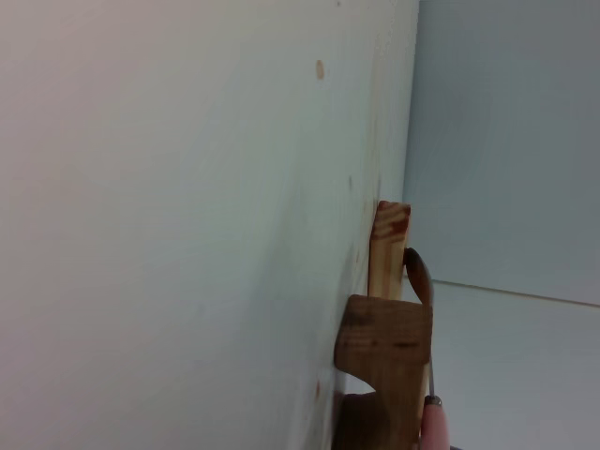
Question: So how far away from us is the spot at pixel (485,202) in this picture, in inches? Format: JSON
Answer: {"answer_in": 19.1}

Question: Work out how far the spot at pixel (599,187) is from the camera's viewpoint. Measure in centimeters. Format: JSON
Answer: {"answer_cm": 44.5}

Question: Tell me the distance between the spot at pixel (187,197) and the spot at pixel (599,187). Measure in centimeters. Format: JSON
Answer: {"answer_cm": 45.5}

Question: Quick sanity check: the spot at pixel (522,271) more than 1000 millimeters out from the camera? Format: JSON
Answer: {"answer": false}

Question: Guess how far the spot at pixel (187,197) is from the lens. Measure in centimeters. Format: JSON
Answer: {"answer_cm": 6.4}

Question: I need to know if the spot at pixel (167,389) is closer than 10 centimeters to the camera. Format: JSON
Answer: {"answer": true}

